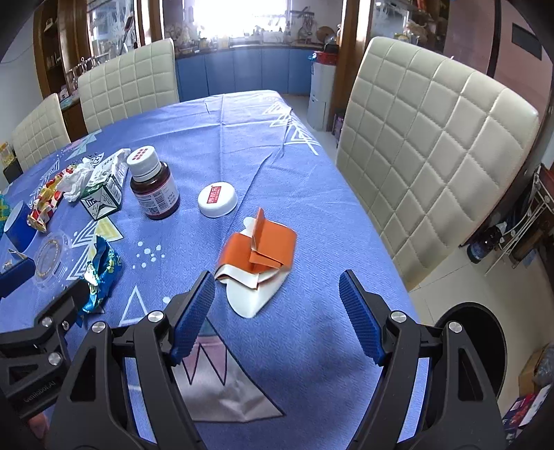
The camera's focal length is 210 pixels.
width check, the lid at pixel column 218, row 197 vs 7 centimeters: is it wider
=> no
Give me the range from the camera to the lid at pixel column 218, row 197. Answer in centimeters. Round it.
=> ~20 centimeters
